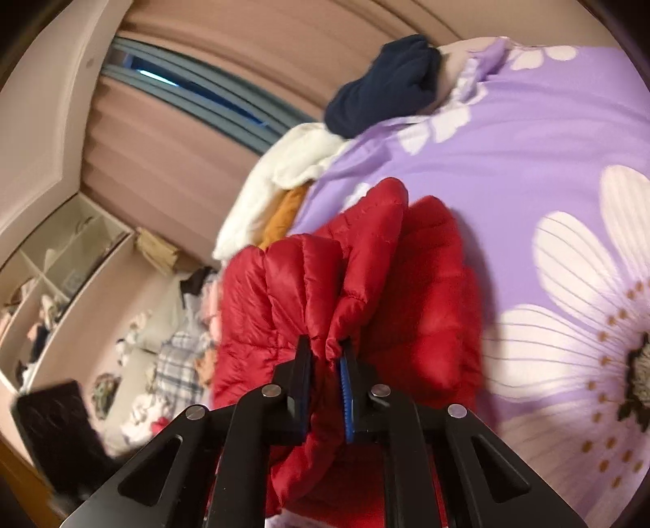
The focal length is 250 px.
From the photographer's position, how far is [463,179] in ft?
0.725

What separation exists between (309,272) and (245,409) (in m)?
0.079

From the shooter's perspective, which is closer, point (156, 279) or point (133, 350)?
point (133, 350)

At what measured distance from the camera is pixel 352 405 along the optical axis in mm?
78

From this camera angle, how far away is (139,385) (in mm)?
903

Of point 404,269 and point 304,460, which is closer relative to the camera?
point 304,460

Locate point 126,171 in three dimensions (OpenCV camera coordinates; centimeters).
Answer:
(-129.2, -68.6, 115.4)

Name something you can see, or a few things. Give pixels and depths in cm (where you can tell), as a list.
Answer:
- bedcover (528, 142)
- red jacket (308, 276): 13.1 cm

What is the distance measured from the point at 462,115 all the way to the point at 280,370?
1.232 ft

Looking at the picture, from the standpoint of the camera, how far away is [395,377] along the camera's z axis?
12.7 centimetres

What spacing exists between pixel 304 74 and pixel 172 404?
1.665m

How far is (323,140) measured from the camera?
1.565ft

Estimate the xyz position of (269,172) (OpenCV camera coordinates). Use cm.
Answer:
(-12.9, -24.0, 53.5)

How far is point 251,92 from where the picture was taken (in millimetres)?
1085

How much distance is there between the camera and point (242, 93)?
1.081 m

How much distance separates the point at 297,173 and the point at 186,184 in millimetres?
1097

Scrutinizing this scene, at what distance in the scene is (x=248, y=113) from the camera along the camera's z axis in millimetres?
1164

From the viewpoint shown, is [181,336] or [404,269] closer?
[404,269]
